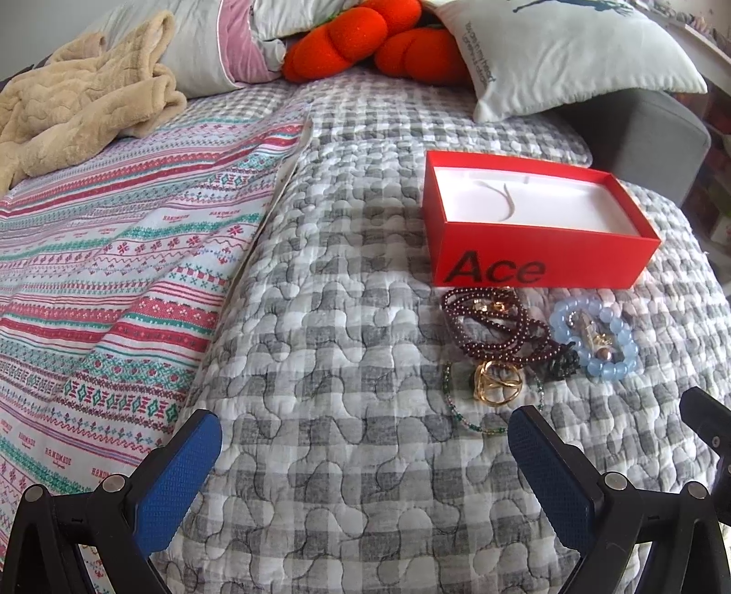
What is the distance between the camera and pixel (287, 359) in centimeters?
20.1

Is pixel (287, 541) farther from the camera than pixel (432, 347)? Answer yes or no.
No

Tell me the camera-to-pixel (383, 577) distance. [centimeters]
12.1

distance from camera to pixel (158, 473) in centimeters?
6.6

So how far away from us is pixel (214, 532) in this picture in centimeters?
13.7

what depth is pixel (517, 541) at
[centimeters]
12.7

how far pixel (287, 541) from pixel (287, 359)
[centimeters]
10.8

